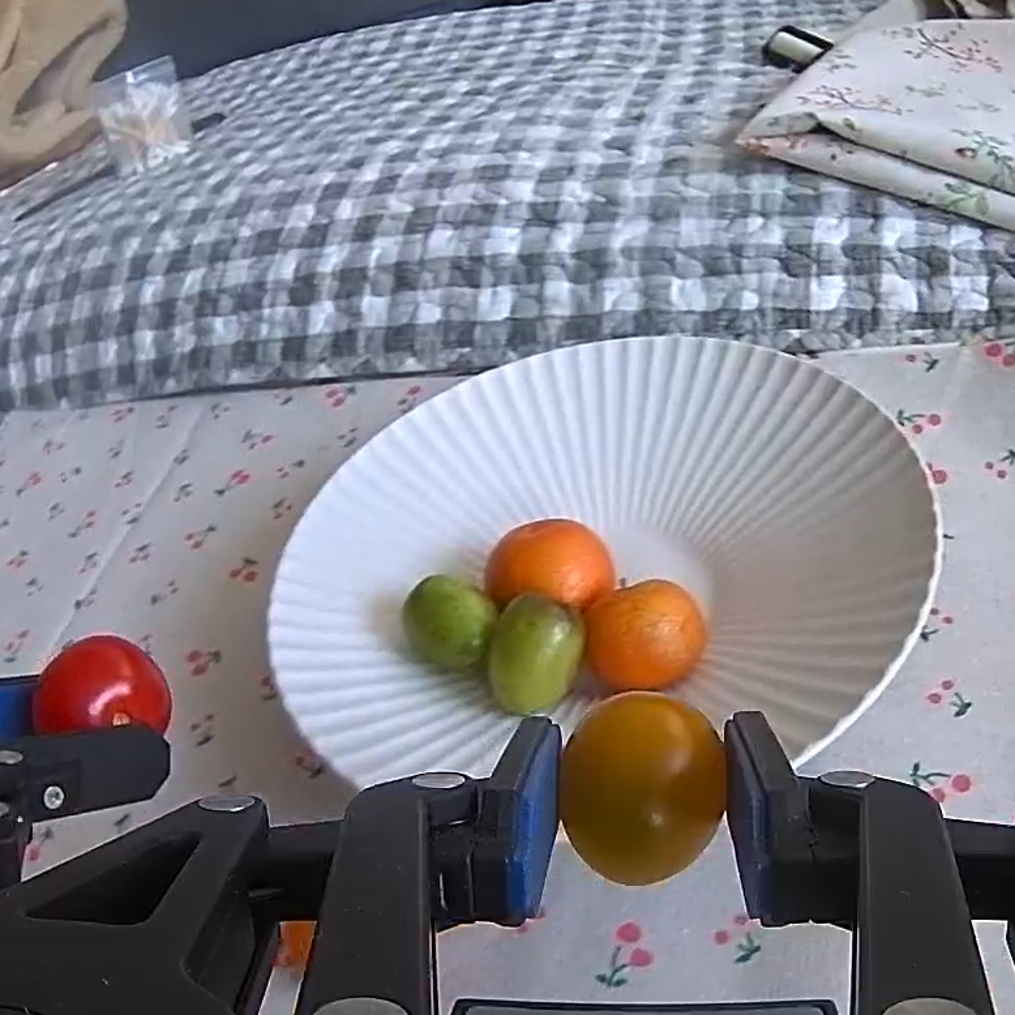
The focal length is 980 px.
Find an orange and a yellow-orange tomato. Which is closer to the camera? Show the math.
Orange: pixel (642, 629), depth ~ 27.8 cm
Yellow-orange tomato: pixel (642, 765), depth ~ 12.9 cm
Depths: 12.9 < 27.8
Closer: yellow-orange tomato
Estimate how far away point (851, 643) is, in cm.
26.3
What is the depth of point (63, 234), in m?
0.556
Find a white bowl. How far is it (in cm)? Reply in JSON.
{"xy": [728, 470], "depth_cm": 34.5}
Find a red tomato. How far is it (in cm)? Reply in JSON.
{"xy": [98, 682], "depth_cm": 20.2}
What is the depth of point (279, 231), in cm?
48.8
